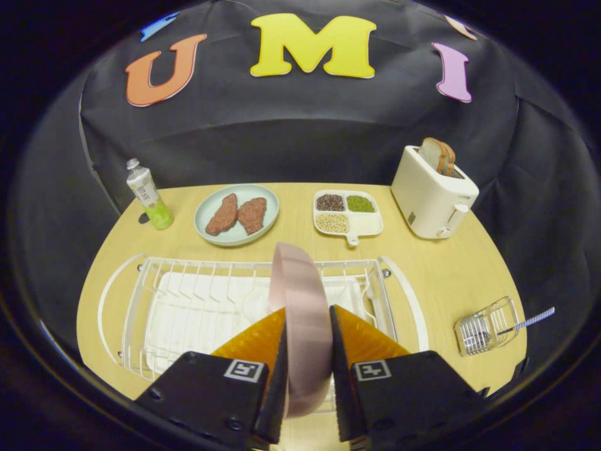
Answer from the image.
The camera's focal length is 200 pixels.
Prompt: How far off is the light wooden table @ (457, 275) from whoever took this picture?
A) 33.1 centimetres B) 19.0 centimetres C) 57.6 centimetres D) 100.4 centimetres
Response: A)

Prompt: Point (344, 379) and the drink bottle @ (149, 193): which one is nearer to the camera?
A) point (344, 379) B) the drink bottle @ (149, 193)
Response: A)

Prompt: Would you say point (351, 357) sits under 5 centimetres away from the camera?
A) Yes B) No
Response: B)

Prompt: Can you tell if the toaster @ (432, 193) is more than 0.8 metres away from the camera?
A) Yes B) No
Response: B)

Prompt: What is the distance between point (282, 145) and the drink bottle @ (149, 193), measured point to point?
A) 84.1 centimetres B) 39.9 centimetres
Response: B)

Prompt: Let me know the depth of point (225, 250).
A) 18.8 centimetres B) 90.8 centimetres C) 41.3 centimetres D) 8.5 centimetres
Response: C)

